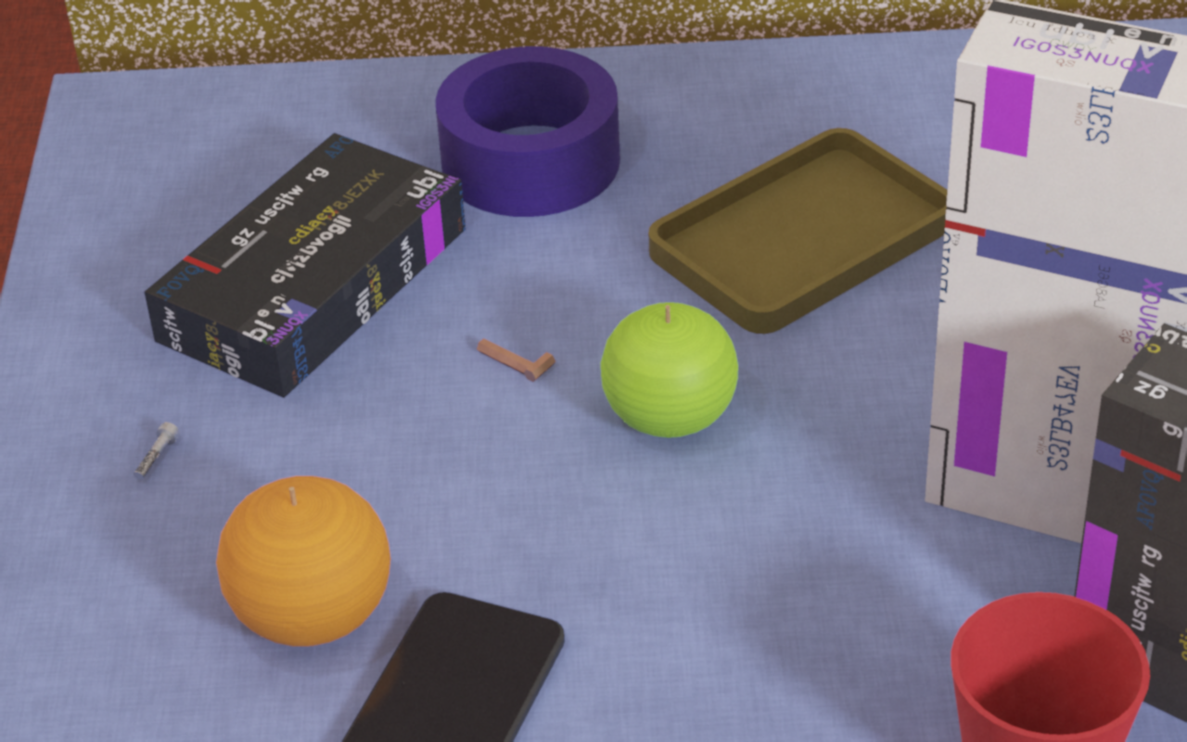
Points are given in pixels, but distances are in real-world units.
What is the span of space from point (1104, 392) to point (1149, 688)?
17.0 cm

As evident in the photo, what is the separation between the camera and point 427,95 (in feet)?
5.024

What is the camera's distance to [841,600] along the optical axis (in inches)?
46.89

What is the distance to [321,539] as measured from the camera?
3.725 feet

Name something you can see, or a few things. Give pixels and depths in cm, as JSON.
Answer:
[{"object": "box", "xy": [306, 263], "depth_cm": 134.6}]

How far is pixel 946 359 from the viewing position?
3.845 feet

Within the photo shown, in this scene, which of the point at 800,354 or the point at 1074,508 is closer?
the point at 1074,508

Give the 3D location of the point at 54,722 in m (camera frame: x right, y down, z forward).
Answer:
(-0.258, 0.169, 1.151)

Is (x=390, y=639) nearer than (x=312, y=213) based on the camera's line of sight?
Yes

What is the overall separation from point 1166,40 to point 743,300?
13.52 inches

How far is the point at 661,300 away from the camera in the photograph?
4.493 feet

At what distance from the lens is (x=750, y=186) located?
1.432m

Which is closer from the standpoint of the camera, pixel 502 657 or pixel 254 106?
pixel 502 657

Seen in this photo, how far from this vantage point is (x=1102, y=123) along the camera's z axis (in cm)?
104.9

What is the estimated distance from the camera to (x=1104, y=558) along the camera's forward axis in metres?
1.095

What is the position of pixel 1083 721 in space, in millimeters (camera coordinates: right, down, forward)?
(224, 160, 1099)

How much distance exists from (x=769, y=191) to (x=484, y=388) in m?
0.234

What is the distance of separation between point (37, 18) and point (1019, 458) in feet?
7.467
